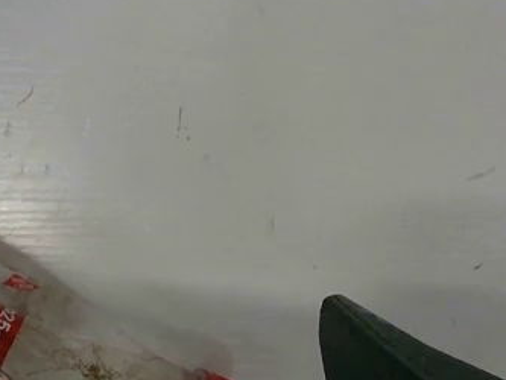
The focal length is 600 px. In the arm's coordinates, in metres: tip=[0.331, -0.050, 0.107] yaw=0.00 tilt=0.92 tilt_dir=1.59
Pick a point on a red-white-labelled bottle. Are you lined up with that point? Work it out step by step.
Red-white-labelled bottle: at (58, 376)
Going straight down, the gripper lands at: (161, 290)
Offset right in the picture ~ -0.030 m
Offset up in the picture ~ -0.024 m
Picture right, in the arm's axes = (cos(yaw), sin(yaw)) = (cos(0.00), sin(0.00)) = (1.000, 0.000)
Picture up, in the arm's axes = (-sin(yaw), cos(yaw)) = (0.000, 1.000)
Move = offset right * picture right + offset up * picture up = -0.030 * (1.000, 0.000) + (-0.024) * (0.000, 1.000) = (-0.030, -0.024) m
Target = tip + move = (0.331, -0.050) + (-0.030, -0.024) = (0.301, -0.074) m
Length of the move = sqrt((-0.030)**2 + (-0.024)**2) = 0.038 m
Lined up (within 0.02 m)? 0.038 >= 0.02, so no
